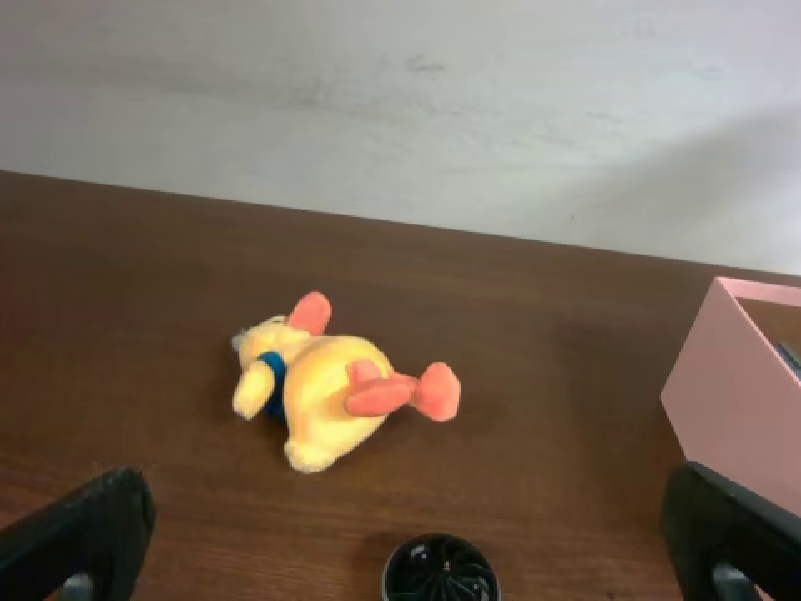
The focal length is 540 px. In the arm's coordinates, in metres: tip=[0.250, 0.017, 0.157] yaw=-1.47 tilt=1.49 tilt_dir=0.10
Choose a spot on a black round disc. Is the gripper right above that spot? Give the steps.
Black round disc: pixel (436, 568)
Going straight down, the gripper lands: below the picture
Error right in the picture ≈ 0.030 m
Error up in the picture ≈ 0.082 m
Picture right, in the arm's axes = (cos(yaw), sin(yaw)) = (cos(-1.47), sin(-1.47)) = (0.101, -0.995)
Picture up, in the arm's axes = (-sin(yaw), cos(yaw)) = (0.995, 0.101)
Move = error right × picture right + error up × picture up = 0.030 × (0.101, -0.995) + 0.082 × (0.995, 0.101) = (0.085, -0.022) m
Goal = tip + move = (0.250, 0.017) + (0.085, -0.022) = (0.335, -0.005) m
Distance to move = √(0.085² + (-0.022)²) = 0.088 m
Lined up (within 0.02 m)? 0.088 ≥ 0.02, so no
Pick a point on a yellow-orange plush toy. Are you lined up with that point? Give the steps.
Yellow-orange plush toy: pixel (321, 381)
Going straight down, the gripper lands: below the picture
Error right in the picture ≈ -0.033 m
Error up in the picture ≈ 0.168 m
Picture right, in the arm's axes = (cos(yaw), sin(yaw)) = (cos(-1.47), sin(-1.47)) = (0.101, -0.995)
Picture up, in the arm's axes = (-sin(yaw), cos(yaw)) = (0.995, 0.101)
Move = error right × picture right + error up × picture up = -0.033 × (0.101, -0.995) + 0.168 × (0.995, 0.101) = (0.164, 0.050) m
Goal = tip + move = (0.250, 0.017) + (0.164, 0.050) = (0.414, 0.067) m
Distance to move = √(0.164² + 0.050²) = 0.171 m
Lined up (within 0.02 m)? 0.171 ≥ 0.02, so no
